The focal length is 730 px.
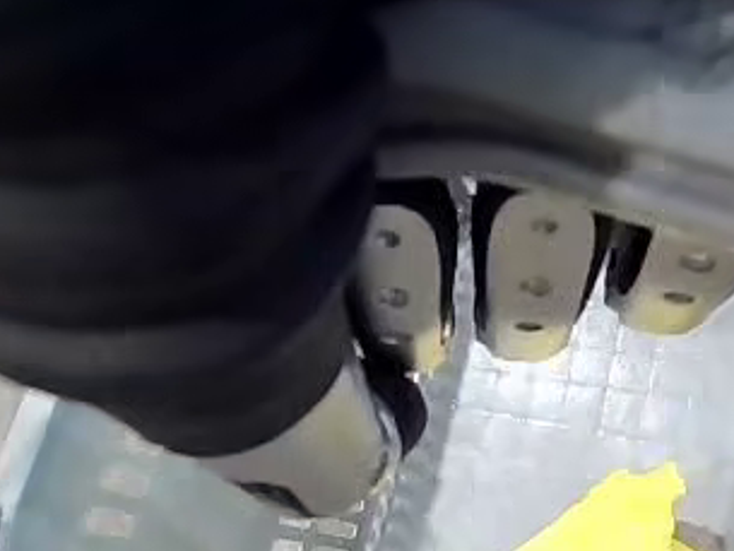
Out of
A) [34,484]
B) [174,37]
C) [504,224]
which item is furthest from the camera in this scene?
[34,484]

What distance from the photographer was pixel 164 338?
65 millimetres

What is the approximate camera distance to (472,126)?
63 mm

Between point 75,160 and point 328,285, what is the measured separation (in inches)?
1.00

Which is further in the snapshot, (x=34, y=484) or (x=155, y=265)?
(x=34, y=484)

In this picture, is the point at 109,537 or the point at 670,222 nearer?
the point at 670,222

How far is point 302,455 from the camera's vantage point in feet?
0.296

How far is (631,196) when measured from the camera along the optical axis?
0.061 m

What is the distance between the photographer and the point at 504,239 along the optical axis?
0.091 meters

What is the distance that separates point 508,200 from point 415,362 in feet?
0.123

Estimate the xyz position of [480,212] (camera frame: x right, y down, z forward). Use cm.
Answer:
(1.5, -0.8, 9.5)

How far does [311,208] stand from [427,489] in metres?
0.317

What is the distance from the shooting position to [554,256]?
3.63 inches

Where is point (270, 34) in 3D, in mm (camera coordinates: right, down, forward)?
(-6, -16, 53)

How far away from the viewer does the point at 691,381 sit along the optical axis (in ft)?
1.114

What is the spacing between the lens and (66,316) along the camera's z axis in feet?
0.203

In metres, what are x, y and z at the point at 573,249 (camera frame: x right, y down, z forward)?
(0.026, -0.003, 0.090)

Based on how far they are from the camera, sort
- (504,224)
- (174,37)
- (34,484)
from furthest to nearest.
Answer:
(34,484), (504,224), (174,37)

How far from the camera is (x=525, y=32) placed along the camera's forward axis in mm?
59

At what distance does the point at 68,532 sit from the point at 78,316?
0.178 metres

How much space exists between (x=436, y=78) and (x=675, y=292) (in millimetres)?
54

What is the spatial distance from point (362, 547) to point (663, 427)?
0.525 feet

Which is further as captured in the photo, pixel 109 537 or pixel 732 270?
pixel 109 537
